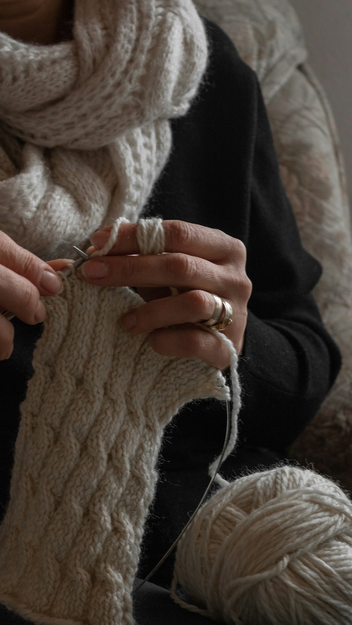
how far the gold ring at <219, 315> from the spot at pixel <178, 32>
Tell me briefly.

8.6 in or so.

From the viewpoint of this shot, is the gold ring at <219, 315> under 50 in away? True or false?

true

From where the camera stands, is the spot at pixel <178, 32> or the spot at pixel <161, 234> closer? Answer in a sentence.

That would be the spot at pixel <161, 234>.

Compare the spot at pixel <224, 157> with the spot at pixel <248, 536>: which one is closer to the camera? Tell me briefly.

Closer: the spot at pixel <248, 536>

